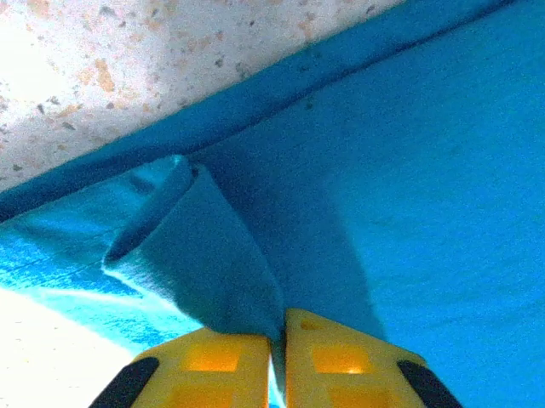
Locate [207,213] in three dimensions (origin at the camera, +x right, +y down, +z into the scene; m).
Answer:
(-0.016, 0.002, 0.080)

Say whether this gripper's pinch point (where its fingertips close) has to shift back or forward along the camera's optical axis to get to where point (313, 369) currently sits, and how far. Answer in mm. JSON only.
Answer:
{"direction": "back", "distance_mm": 33}

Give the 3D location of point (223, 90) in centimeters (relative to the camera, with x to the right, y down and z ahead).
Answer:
(-1.2, -2.9, 8.4)

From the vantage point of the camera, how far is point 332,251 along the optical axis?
0.407 feet

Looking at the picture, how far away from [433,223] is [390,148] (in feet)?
0.136

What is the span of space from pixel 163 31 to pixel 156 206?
40mm

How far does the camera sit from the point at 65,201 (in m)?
0.087

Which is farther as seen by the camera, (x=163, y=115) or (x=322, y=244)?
(x=322, y=244)

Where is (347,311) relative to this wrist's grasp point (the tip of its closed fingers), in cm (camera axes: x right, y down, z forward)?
(3.2, 1.3, 5.3)

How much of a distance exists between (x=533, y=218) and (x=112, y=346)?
0.181 m

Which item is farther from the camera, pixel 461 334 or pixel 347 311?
pixel 461 334

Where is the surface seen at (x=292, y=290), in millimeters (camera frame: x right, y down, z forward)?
(8, 35, 132)

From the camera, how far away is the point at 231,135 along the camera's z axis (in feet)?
0.296

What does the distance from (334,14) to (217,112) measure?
3.7cm

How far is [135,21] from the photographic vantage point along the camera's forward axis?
0.074 meters

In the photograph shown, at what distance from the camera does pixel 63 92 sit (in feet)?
0.262

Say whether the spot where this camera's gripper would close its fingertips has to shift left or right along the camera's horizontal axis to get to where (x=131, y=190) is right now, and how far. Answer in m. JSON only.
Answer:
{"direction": "left", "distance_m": 0.038}

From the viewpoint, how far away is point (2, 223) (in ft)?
0.288

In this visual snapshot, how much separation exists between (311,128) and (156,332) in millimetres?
94

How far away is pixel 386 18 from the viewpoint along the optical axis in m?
0.080

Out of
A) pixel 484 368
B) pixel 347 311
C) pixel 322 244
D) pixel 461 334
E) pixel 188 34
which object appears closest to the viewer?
pixel 188 34

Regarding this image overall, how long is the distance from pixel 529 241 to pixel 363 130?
9.9cm

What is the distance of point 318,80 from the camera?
8.6 centimetres

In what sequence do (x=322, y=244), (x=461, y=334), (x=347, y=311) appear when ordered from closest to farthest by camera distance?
(x=322, y=244) < (x=347, y=311) < (x=461, y=334)

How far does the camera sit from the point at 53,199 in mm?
91

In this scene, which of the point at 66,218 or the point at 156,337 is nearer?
the point at 66,218

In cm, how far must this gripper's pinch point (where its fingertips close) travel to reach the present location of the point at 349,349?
2.9
